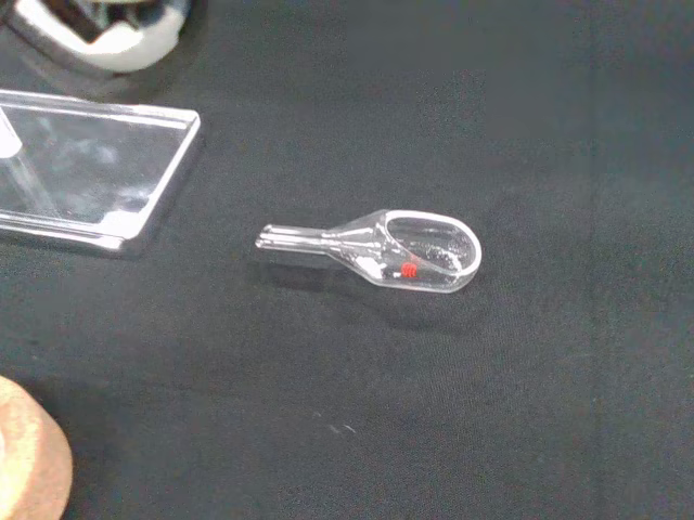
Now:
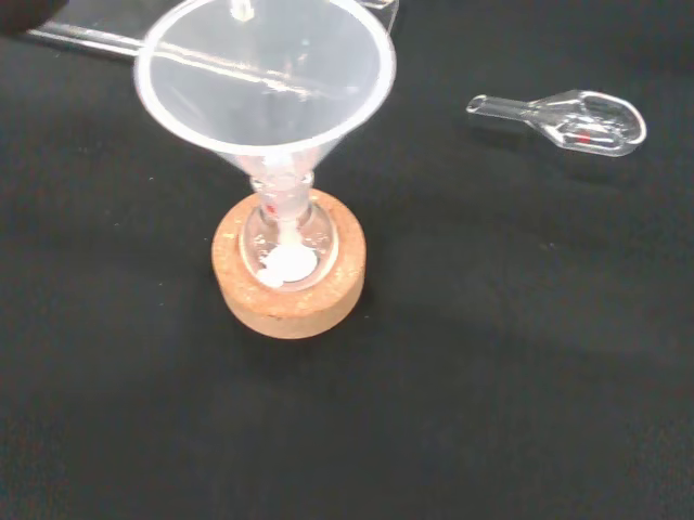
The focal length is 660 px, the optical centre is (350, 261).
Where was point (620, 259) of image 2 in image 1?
[442, 443]
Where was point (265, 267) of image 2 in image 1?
out of view
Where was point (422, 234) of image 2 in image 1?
[167, 422]
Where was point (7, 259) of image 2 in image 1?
out of view
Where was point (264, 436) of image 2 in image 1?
out of view
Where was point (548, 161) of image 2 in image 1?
[358, 304]
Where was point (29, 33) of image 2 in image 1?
out of view
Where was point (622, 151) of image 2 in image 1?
[455, 284]
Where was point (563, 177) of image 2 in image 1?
[376, 324]
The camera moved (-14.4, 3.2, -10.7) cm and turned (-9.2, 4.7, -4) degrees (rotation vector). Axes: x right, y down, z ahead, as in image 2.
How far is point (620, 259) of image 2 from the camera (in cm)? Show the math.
Same point in image 1: (442, 443)
Lens distortion: small
Without the rotation = (442, 443) rotated by (9.2, -4.7, 4) degrees = (376, 336)
Shift in x = 376 - 620 = -244 px
Pixels from centre = 376 - 350 = 26 px
Depth = (focal length * move right - pixels from centre * move ahead) / shift = (660 * (-14.4) - 26 * (-10.7)) / (-244) = (-9504 - (-278.2)) / (-244) = -9225.8 / (-244) = 37.8 cm
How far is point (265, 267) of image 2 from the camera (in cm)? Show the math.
Same point in image 1: out of view, so can't triangulate
Estimated depth ≈ 33.2 cm
